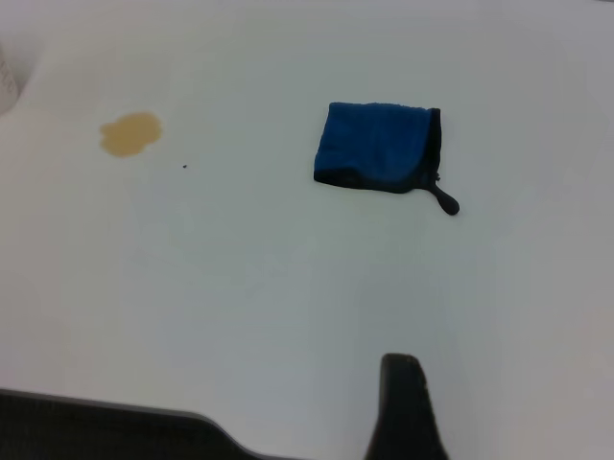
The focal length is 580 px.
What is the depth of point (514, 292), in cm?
52.1
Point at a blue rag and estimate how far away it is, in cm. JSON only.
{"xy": [382, 148], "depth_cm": 59.5}
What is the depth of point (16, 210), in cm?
57.1
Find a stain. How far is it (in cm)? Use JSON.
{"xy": [127, 136], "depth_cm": 62.0}
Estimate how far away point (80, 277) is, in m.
0.532
